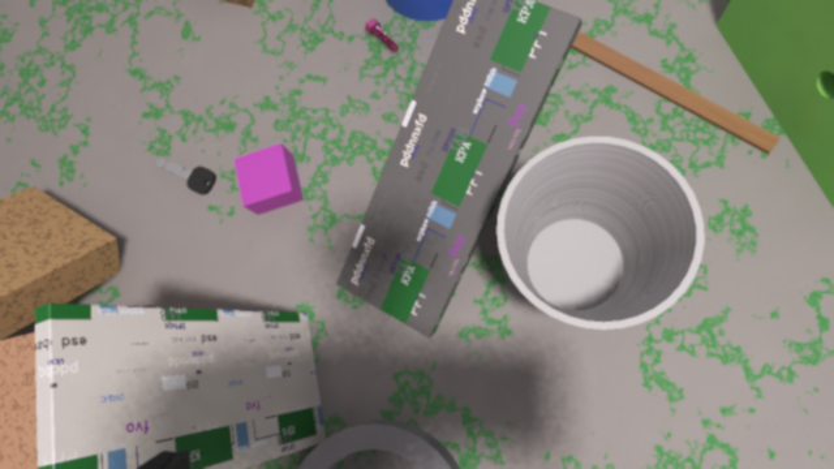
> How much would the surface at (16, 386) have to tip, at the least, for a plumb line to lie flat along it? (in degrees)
90 deg
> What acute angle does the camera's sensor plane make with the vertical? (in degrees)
74 deg
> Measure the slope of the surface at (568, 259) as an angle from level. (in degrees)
0 deg
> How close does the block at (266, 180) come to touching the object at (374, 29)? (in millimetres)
98 mm
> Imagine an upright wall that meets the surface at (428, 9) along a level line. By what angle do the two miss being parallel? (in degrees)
0 deg
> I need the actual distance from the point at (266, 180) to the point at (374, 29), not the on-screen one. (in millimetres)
130 mm
